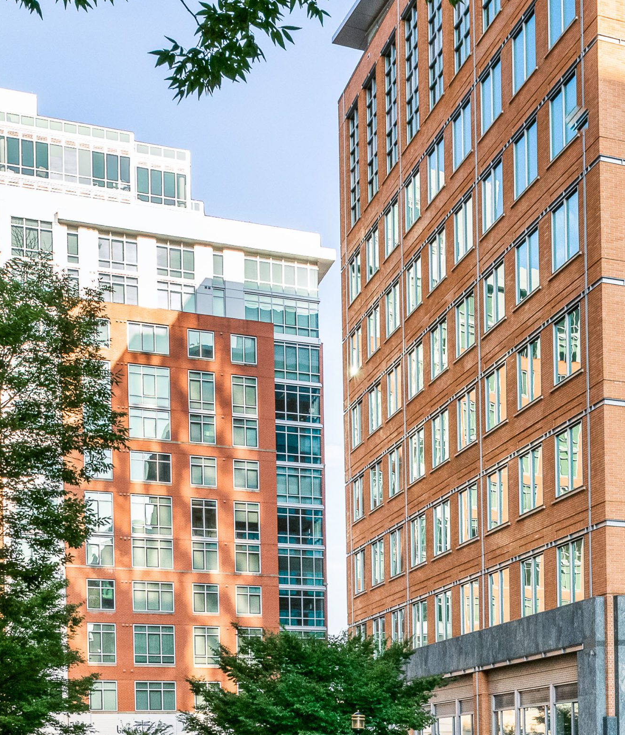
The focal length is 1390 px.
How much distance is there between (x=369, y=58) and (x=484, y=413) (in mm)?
26314

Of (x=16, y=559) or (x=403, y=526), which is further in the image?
(x=403, y=526)

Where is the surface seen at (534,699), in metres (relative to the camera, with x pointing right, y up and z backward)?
(7.03, -10.50, -43.96)

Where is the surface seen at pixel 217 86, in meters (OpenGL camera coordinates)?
(-0.72, 2.13, -10.49)

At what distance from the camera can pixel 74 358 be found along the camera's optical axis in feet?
88.5

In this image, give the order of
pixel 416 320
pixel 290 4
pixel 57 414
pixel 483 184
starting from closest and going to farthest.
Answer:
pixel 290 4
pixel 57 414
pixel 483 184
pixel 416 320

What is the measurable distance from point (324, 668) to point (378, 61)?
33685 millimetres

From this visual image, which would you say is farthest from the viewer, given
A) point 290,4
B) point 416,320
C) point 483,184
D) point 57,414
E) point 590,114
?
point 416,320

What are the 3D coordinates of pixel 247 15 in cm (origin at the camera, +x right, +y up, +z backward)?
(-48, 259, -1016)

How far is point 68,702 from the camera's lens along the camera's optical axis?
5121 centimetres

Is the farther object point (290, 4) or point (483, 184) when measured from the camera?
point (483, 184)

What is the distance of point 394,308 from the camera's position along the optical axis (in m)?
65.0

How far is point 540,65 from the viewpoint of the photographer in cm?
4470

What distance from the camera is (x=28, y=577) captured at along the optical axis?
2723 centimetres

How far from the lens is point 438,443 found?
186 ft

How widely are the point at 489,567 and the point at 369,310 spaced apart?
2356cm

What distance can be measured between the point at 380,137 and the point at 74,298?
41.9m

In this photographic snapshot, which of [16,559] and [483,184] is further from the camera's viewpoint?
[483,184]

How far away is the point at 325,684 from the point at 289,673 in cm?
129

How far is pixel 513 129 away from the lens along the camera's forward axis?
47.4m

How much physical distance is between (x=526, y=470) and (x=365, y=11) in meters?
31.7

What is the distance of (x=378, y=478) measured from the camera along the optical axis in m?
67.7

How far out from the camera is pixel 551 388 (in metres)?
43.0
